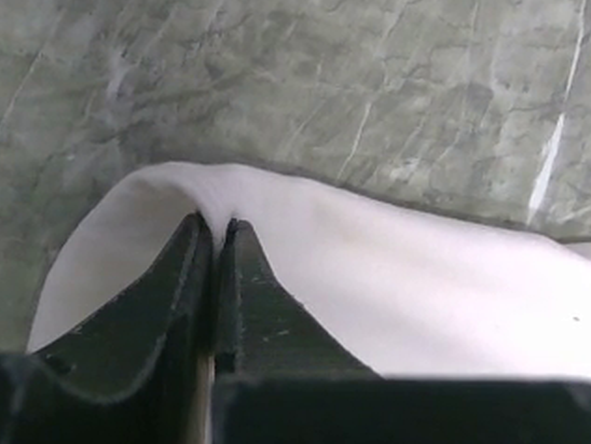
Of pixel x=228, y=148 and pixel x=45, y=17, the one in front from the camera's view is pixel x=45, y=17.
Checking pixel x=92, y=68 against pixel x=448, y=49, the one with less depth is pixel x=92, y=68.
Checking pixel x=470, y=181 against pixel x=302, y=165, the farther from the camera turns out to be pixel x=470, y=181.
